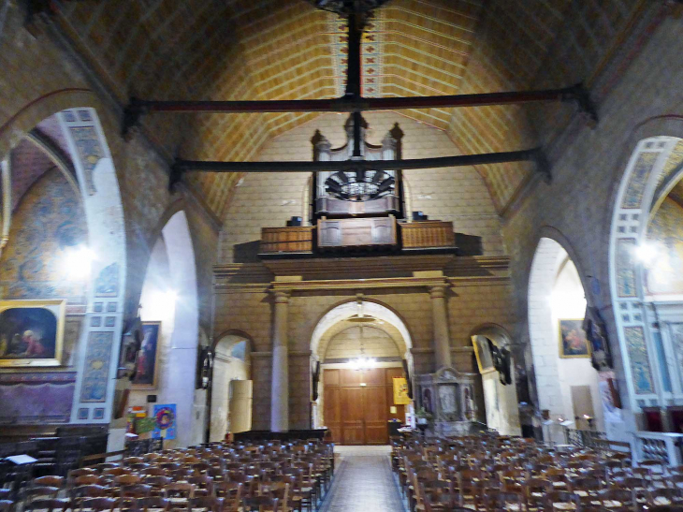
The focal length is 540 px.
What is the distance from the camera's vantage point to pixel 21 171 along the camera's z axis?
12.4 meters

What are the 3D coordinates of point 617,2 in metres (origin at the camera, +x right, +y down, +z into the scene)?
(4.48, -4.12, 8.71)

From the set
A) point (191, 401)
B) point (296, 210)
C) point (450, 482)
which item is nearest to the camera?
point (450, 482)

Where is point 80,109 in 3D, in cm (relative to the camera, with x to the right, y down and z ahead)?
(-451, -254, 927)

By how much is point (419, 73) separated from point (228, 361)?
11.5 meters

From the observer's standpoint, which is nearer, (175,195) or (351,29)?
(351,29)

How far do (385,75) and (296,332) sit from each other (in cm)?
869

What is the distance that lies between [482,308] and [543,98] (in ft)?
26.3

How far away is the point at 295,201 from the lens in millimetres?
18203

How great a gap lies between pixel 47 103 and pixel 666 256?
12.9 m

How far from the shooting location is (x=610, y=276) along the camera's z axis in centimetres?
1027

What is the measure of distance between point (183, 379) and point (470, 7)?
12336 mm

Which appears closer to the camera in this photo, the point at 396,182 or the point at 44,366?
the point at 44,366

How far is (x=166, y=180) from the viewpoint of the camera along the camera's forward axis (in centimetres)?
1291

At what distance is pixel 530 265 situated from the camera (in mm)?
14914

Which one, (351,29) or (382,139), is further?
(382,139)

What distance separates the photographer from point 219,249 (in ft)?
58.7

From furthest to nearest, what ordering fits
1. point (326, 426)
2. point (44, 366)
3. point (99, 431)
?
point (326, 426)
point (44, 366)
point (99, 431)

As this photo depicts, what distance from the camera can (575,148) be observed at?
11477 mm

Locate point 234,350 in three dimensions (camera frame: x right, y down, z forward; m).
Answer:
(-4.15, 3.66, 20.73)

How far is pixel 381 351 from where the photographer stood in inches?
928

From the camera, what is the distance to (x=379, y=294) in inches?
677

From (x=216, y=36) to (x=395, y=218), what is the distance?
7163mm
